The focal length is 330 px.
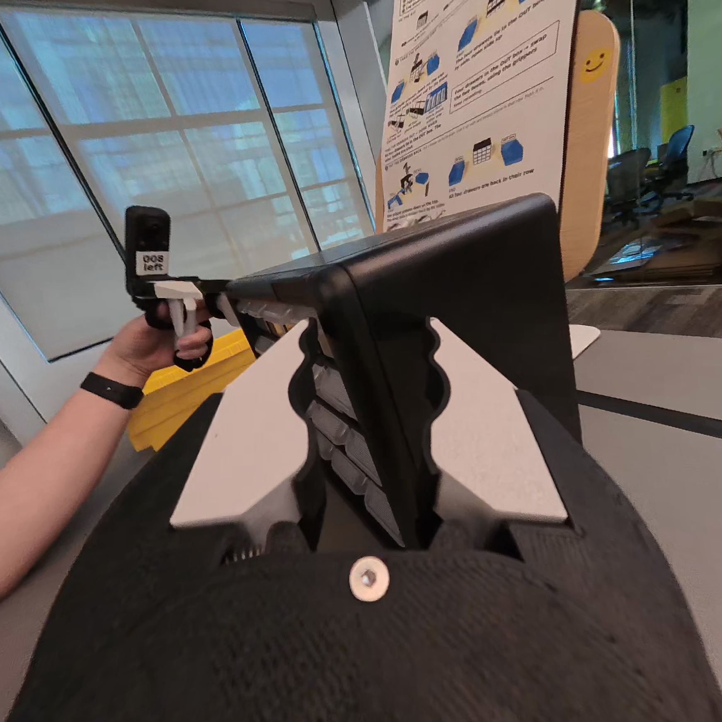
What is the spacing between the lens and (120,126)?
7.843 ft

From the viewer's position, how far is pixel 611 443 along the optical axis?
0.277m

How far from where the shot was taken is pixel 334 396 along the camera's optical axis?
21.4 centimetres

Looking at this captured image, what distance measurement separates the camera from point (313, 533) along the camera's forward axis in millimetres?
290

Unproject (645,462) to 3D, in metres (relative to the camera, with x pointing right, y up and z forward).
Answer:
(0.221, -0.078, 0.251)

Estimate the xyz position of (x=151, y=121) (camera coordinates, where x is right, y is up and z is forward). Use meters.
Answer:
(-1.542, 1.785, 2.473)

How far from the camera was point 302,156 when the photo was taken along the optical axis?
3100mm

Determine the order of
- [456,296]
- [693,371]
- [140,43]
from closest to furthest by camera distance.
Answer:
[456,296]
[693,371]
[140,43]

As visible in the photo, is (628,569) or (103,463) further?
(103,463)

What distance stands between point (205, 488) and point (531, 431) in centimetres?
7.3

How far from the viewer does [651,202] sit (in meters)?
4.111

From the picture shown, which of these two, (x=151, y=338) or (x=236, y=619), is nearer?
(x=236, y=619)

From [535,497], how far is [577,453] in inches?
0.68

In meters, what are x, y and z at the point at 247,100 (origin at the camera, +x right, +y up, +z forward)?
(-0.950, 2.216, 2.787)

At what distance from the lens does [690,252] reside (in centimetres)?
215.2

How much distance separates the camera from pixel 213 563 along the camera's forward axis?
58mm

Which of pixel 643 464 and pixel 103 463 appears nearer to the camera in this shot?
pixel 643 464

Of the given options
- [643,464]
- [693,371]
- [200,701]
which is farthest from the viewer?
[693,371]

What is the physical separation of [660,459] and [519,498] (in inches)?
10.85

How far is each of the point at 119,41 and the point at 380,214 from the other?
3174 millimetres

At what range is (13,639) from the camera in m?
0.304

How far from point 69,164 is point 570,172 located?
3148 mm

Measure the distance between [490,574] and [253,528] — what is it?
43mm
